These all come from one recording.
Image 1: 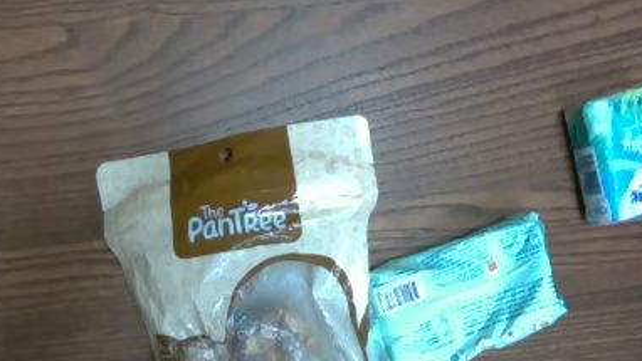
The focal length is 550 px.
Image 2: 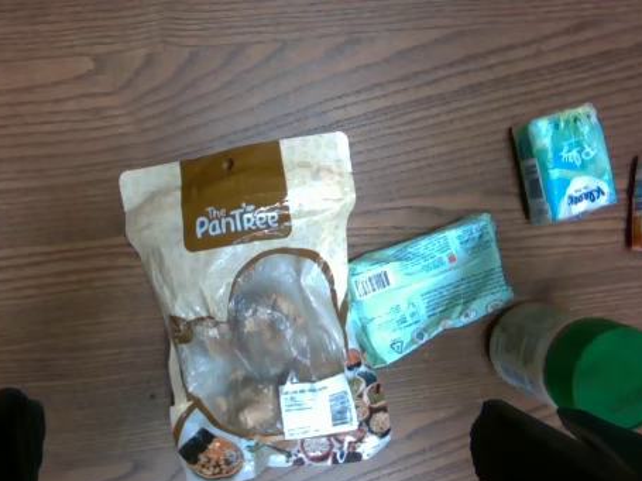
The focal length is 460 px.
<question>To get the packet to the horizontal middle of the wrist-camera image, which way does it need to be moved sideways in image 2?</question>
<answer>Left.</answer>
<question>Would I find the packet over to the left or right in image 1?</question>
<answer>Right.</answer>
